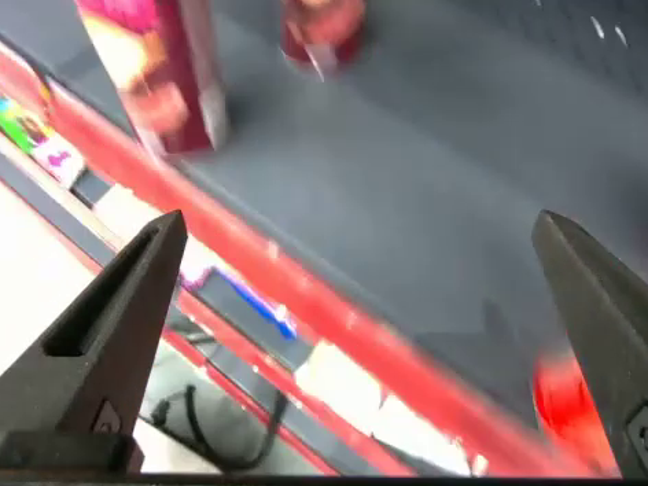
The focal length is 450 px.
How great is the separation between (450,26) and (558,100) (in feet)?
0.384

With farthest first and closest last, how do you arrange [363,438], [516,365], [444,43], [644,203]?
[363,438] > [444,43] > [644,203] > [516,365]

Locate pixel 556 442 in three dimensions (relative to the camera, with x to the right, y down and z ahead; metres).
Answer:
(0.122, 0.105, 0.235)

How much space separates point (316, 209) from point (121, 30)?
5.91 inches

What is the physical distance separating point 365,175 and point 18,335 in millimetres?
1216

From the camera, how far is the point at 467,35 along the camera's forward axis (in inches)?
15.93

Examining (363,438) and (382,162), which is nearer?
(382,162)

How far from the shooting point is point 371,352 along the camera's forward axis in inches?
10.77

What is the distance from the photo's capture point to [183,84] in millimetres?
257

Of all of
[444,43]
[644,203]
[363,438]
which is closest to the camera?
[644,203]

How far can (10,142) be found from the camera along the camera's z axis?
0.847m

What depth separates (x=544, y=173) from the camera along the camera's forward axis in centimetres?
33.2

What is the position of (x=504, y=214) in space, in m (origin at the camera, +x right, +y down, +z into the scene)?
(0.125, -0.019, 0.311)

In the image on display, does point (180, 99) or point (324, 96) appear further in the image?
point (324, 96)

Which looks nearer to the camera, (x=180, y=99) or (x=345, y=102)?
(x=180, y=99)

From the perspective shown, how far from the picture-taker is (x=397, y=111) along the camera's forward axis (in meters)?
0.354

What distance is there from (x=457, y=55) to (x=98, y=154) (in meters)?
0.308

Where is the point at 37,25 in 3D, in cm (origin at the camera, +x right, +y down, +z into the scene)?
(-24.1, -18.4, 38.2)

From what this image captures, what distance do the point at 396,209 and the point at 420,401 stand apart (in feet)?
0.406

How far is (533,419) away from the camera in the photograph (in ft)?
0.801

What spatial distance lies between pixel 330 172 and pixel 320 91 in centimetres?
8.2

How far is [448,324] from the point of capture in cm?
26.8

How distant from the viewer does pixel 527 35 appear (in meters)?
0.399
